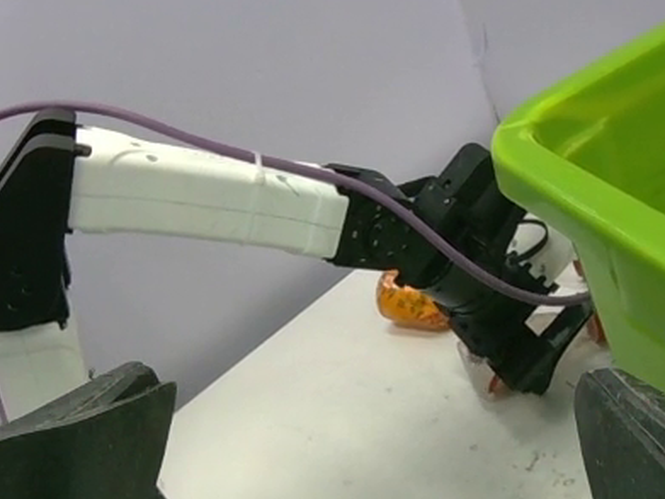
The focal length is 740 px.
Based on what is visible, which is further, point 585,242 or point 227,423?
point 227,423

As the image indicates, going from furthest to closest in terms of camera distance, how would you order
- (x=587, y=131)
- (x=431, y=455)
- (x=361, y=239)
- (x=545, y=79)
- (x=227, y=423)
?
1. (x=545, y=79)
2. (x=227, y=423)
3. (x=431, y=455)
4. (x=361, y=239)
5. (x=587, y=131)

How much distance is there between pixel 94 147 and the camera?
45.6 cm

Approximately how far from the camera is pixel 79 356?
1.687 ft

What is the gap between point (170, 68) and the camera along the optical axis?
849 mm

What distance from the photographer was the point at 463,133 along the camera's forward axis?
3.648 feet

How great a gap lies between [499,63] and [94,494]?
1.033 metres

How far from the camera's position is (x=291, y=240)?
51.3cm

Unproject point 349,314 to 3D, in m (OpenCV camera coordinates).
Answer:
(0.023, 0.081, 0.926)

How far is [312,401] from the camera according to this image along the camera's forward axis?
82.2 cm

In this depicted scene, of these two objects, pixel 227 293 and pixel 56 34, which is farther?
pixel 227 293

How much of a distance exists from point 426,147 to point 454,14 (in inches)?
7.45

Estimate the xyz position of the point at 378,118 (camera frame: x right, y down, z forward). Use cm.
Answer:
(6.5, -17.9, 102.2)

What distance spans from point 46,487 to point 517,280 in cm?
54.3

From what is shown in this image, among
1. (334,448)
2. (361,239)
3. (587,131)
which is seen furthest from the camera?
(334,448)

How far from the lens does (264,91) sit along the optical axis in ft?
3.012

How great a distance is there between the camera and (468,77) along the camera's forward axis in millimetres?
1091

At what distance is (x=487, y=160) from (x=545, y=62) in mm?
508

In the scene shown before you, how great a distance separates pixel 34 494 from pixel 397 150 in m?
0.981

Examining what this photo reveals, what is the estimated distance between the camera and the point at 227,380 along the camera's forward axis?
0.925 m

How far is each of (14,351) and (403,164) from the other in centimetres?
68.3

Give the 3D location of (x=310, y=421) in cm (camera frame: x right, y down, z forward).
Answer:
(-2.3, 18.6, 79.4)

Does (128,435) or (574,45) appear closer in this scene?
(128,435)
